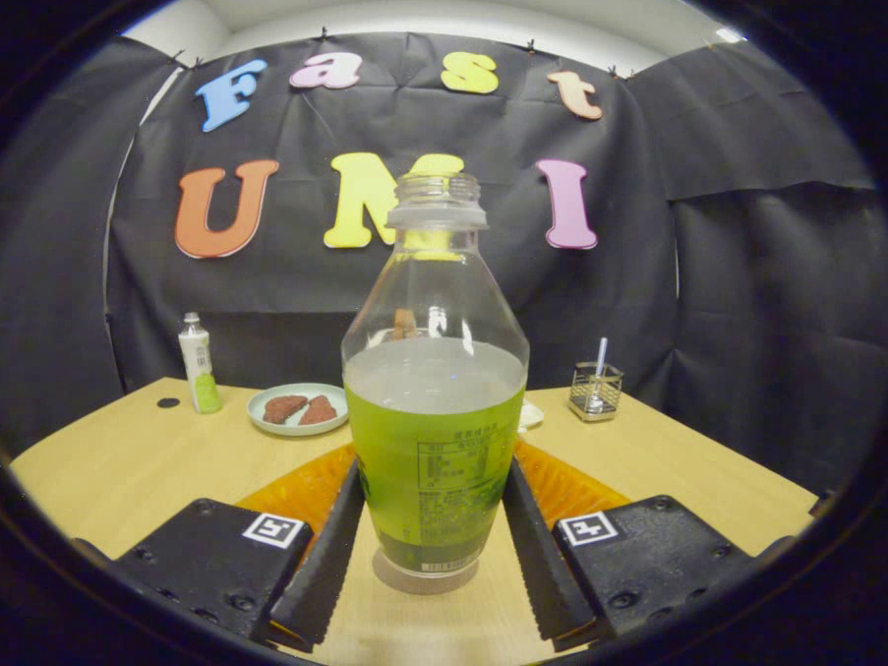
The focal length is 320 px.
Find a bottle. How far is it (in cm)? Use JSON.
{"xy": [433, 349], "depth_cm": 9.0}
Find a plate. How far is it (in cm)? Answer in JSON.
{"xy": [297, 389], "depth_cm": 58.8}
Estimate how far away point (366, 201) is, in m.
0.695
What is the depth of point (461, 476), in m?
0.091
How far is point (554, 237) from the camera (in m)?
0.725
